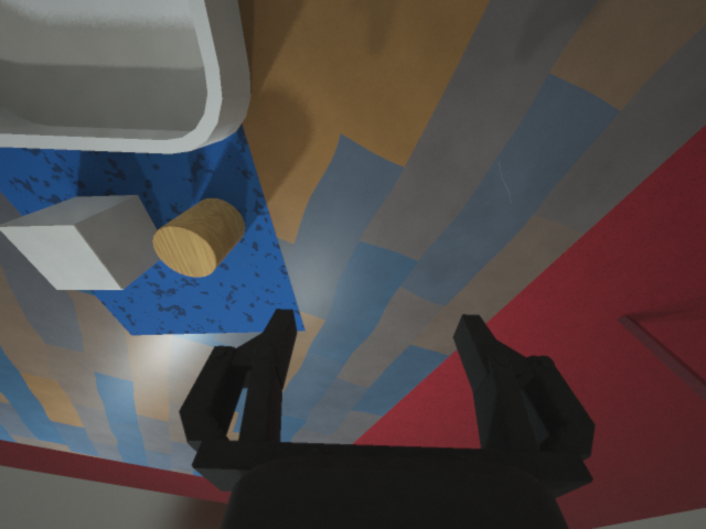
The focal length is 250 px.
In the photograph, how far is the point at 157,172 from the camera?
0.189 meters

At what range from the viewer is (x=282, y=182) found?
0.189 meters

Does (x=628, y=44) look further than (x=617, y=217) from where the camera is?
No

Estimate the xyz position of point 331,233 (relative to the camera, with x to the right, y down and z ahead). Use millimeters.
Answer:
(-18, -27, 212)

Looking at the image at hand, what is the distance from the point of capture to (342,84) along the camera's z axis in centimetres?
15.3

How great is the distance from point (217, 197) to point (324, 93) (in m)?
0.113

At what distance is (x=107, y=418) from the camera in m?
0.450

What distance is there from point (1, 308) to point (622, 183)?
0.618 meters

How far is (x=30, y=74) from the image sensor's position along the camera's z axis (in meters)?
0.155

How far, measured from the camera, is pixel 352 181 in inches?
7.33

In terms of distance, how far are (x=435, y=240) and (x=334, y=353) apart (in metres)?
0.185

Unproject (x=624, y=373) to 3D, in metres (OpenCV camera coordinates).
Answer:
(1.381, 0.552, 1.271)

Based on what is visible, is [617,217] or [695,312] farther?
[695,312]

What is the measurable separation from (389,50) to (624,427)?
251.0 centimetres

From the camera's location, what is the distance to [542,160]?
6.75 inches

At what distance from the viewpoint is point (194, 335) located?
0.301 meters
